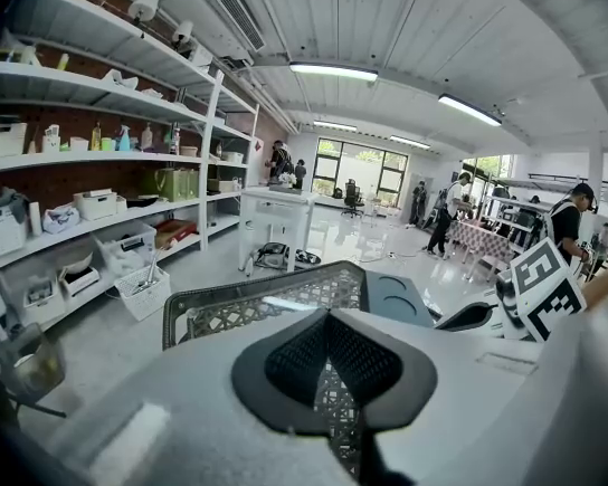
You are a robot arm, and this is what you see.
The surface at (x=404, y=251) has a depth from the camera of 2.75 m.
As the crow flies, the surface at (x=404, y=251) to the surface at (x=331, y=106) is 3.74 m.
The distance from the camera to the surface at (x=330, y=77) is 2.13 m.
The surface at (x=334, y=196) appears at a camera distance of 5.10 m.
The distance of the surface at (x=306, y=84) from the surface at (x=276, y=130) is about 1.91 m.
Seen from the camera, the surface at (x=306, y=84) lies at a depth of 2.50 m.
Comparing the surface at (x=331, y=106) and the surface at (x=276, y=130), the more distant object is the surface at (x=276, y=130).
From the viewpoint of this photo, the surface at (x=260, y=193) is 1.35 m away.
